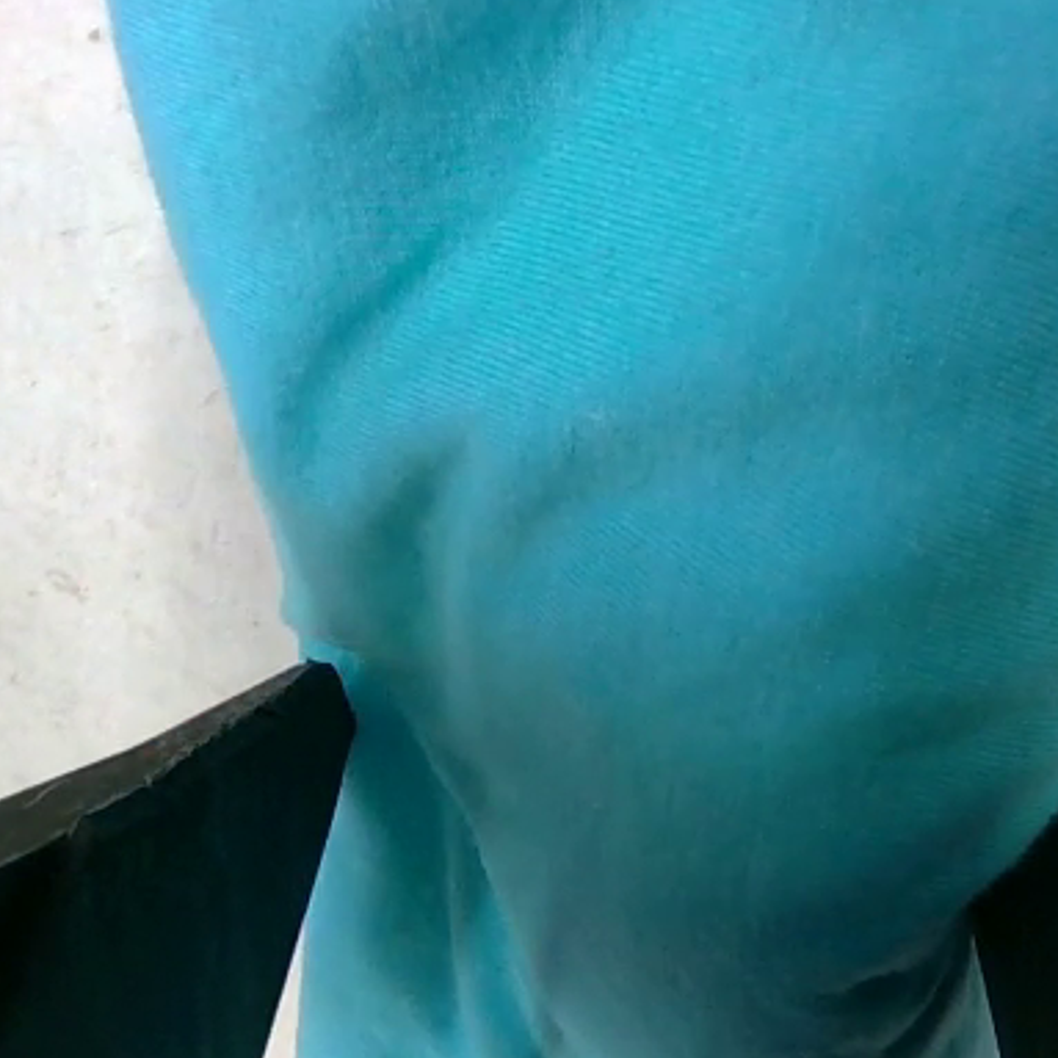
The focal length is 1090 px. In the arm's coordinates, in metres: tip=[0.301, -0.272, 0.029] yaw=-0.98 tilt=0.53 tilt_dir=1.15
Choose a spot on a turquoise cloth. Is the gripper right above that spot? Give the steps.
Turquoise cloth: at (785, 330)
Spot straight below the gripper: (636, 695)
Error right in the picture: about 0.027 m
Error up in the picture: about 0.059 m
Picture right, in the arm's axes = (cos(yaw), sin(yaw)) = (cos(-0.98), sin(-0.98)) = (0.557, -0.830)
Picture up, in the arm's axes = (-sin(yaw), cos(yaw)) = (0.830, 0.557)
Move = error right * picture right + error up * picture up = 0.027 * (0.557, -0.830) + 0.059 * (0.830, 0.557) = (0.064, 0.010) m
Target = tip + move = (0.301, -0.272) + (0.064, 0.010) = (0.365, -0.262) m
Length of the move = sqrt(0.064^2 + 0.010^2) = 0.065 m
Lined up (within 0.02 m)? 0.065 >= 0.02, so no
